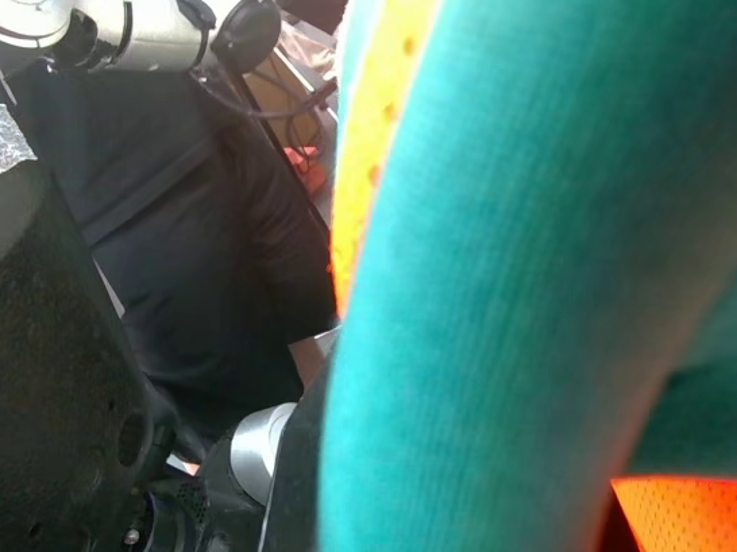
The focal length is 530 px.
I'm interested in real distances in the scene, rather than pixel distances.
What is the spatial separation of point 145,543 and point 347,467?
0.775 feet

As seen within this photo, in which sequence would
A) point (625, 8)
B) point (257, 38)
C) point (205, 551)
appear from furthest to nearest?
point (257, 38) → point (205, 551) → point (625, 8)

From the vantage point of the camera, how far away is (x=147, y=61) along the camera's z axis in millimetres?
337

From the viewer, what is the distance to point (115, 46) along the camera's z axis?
307 mm

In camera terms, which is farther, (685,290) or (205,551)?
(205,551)

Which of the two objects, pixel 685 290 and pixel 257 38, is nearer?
pixel 685 290

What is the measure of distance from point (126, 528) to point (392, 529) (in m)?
0.23

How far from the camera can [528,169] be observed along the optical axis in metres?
0.05

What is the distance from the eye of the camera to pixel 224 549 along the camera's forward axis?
0.28 meters

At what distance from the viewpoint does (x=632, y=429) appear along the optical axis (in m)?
0.06

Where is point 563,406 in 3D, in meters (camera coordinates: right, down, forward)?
(0.020, 0.014, 0.056)

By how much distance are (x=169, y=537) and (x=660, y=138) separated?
0.28 meters

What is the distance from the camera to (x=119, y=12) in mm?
301

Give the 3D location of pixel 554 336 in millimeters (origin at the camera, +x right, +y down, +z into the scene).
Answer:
(18, 6, 53)

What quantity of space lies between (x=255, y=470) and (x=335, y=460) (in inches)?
12.39

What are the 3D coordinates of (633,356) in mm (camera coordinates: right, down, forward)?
(28, 9, 55)

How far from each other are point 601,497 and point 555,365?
0.067 feet

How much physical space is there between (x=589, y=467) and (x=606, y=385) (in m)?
0.01

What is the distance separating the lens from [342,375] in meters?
0.06

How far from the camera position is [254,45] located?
40.7 cm

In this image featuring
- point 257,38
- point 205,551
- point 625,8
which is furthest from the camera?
point 257,38

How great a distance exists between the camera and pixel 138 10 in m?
0.31
